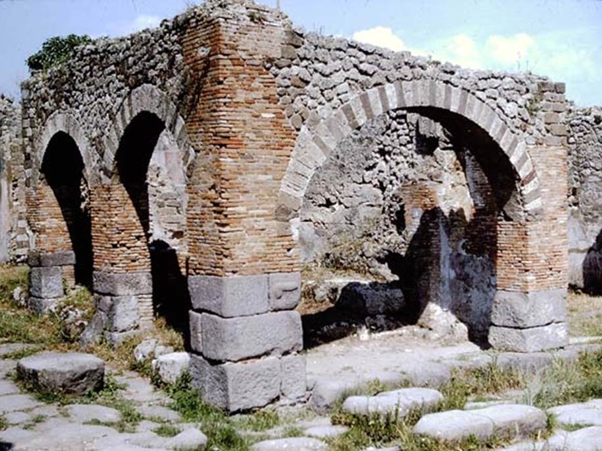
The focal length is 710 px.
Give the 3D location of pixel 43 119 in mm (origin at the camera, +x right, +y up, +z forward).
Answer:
(-4648, 1919, 12693)

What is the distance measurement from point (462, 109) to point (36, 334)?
760cm

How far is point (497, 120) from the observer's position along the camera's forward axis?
32.9 ft

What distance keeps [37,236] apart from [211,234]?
6.22 metres

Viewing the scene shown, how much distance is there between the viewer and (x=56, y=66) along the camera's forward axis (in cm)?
1234

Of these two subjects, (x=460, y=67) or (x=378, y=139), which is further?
(x=378, y=139)

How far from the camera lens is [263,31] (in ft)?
26.8

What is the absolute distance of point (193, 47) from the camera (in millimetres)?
8317

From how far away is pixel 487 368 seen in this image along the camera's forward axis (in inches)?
380

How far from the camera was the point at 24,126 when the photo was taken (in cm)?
1328

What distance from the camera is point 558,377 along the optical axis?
9.12 meters

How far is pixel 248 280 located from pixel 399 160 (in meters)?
8.06

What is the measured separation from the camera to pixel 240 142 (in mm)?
7975

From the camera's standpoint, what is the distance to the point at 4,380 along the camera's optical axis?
8.98 metres

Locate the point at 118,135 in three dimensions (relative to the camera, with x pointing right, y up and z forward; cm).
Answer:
(-263, 131, 1017)

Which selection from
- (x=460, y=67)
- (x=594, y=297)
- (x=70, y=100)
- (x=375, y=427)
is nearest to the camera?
(x=375, y=427)

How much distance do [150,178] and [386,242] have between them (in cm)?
523

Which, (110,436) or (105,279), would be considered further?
(105,279)

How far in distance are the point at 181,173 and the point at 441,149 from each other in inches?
237

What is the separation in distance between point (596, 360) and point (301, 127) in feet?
17.7

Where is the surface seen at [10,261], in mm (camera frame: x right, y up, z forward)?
(-7025, -862, 17001)

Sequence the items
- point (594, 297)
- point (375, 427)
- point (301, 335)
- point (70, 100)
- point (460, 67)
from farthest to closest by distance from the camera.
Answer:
point (594, 297)
point (70, 100)
point (460, 67)
point (301, 335)
point (375, 427)
